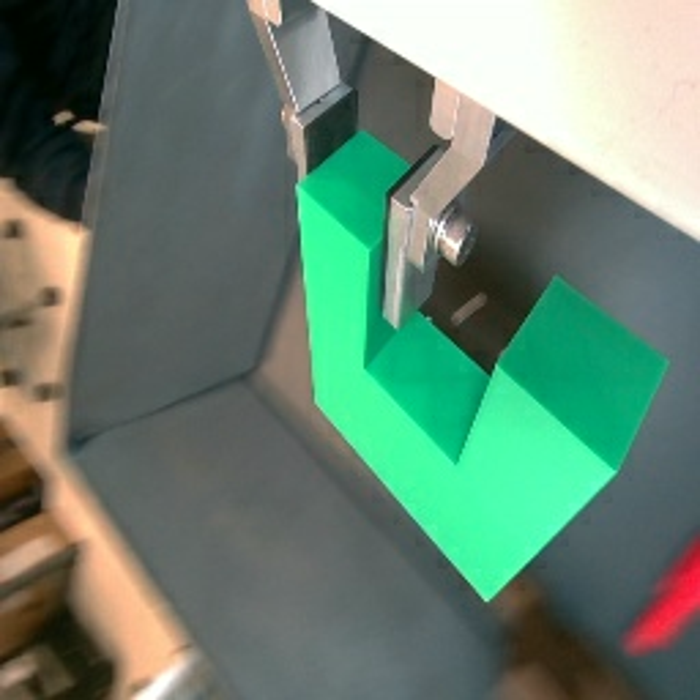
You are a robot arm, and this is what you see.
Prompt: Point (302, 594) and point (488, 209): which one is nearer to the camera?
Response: Point (488, 209)

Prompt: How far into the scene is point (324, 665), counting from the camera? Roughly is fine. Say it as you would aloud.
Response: Forty-three centimetres

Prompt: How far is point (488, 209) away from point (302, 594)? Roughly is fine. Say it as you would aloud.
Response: Thirty-five centimetres

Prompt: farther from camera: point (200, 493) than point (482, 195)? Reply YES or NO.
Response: YES

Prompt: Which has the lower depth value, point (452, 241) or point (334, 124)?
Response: Point (452, 241)

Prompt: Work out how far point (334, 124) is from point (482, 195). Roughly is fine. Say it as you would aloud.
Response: Thirty centimetres

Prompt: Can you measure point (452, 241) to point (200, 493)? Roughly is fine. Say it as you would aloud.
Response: Forty-six centimetres

